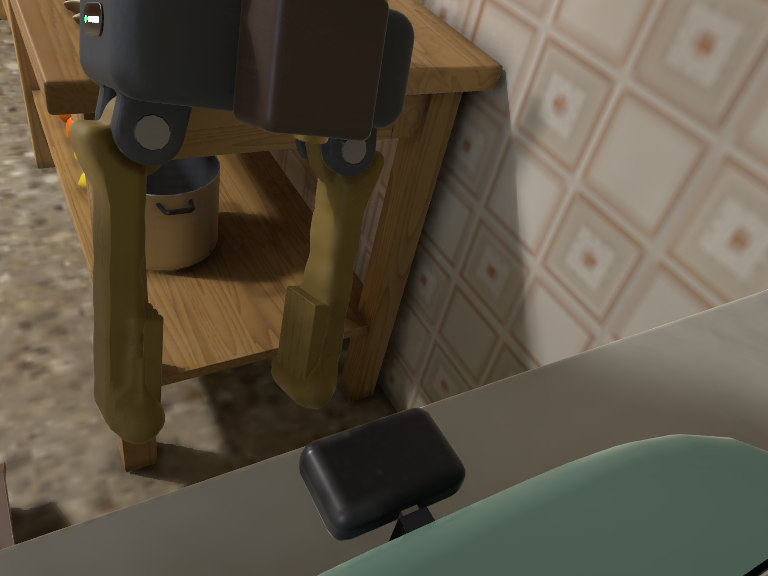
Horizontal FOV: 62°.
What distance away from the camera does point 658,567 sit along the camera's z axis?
0.10 m

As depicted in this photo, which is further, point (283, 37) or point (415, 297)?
point (415, 297)

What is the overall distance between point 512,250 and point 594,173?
208mm

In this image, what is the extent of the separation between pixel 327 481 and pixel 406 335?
1.24m

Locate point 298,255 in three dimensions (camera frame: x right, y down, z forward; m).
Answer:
(-0.191, -0.073, 1.434)

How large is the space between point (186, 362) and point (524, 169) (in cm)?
67.3

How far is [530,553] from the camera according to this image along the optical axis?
0.328 feet

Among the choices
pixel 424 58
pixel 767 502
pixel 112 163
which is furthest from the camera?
pixel 424 58

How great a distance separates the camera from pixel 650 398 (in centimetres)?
40.5

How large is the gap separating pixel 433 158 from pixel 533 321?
0.32 m

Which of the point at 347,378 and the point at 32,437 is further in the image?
the point at 347,378

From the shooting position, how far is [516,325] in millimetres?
1049

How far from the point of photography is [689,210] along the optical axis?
743 millimetres

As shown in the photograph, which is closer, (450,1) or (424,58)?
(424,58)

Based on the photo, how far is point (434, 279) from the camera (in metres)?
1.23

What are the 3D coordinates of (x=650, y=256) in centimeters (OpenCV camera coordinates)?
(33.3, -3.9, 80.1)

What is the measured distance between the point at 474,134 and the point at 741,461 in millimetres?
970

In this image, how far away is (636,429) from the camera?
1.256 feet

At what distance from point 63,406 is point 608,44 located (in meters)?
1.20

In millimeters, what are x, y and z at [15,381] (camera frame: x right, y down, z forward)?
(-767, 195, 1334)

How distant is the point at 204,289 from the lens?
1.30 metres

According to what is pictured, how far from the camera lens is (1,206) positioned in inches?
67.80

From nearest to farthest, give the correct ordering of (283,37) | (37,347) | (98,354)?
1. (283,37)
2. (98,354)
3. (37,347)
